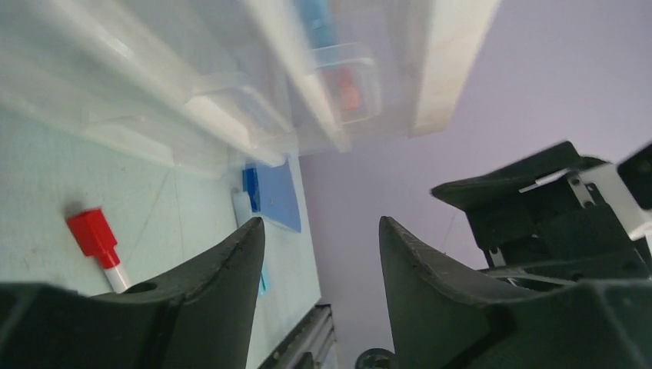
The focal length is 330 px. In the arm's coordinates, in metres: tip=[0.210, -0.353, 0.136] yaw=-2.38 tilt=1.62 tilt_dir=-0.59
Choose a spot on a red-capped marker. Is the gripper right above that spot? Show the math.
Red-capped marker: at (87, 224)
Going straight down, the gripper lands at: (67, 268)
Error right in the picture ≈ -0.011 m (measured in the arm's xy plane; from this camera angle, the point appears right of the landing spot)
Error up in the picture ≈ 0.017 m
Picture right, in the arm's axes = (cos(yaw), sin(yaw)) = (cos(-2.38), sin(-2.38)) = (-0.724, -0.690)
Picture up, in the arm's axes = (-sin(yaw), cos(yaw)) = (0.690, -0.724)
Move = error right * picture right + error up * picture up = -0.011 * (-0.724, -0.690) + 0.017 * (0.690, -0.724) = (0.020, -0.005) m
Goal = tip + move = (0.210, -0.353) + (0.020, -0.005) = (0.230, -0.358) m
Length of the move = sqrt(0.020^2 + (-0.005)^2) = 0.021 m
Lined up (within 0.02 m)? 0.021 >= 0.02, so no
